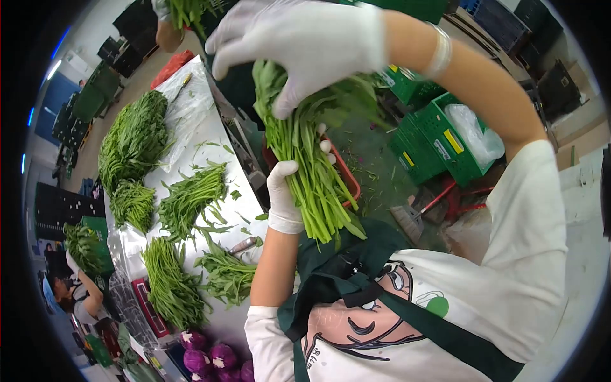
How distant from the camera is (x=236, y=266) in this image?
0.544 meters

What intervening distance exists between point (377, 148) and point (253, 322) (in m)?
1.415

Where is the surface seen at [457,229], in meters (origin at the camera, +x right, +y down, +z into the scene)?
(0.927, 0.239, 1.057)

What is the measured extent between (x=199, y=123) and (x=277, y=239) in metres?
0.689

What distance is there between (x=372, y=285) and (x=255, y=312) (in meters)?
0.222

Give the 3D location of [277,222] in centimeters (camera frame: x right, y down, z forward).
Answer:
(-6.5, 4.3, 29.7)

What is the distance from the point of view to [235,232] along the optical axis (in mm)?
604

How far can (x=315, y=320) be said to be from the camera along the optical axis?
0.778 feet

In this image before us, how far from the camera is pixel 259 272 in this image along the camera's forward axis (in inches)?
12.39

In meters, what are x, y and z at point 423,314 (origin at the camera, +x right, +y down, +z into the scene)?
(0.119, 0.138, 0.170)

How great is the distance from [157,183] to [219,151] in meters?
0.381

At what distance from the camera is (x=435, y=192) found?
1400 millimetres

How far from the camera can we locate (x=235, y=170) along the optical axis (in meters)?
0.634

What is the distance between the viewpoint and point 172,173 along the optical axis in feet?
2.146

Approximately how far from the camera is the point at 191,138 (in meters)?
0.669

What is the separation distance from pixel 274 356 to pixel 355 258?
205 millimetres

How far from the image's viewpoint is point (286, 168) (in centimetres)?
24.3

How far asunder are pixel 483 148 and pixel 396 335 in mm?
829
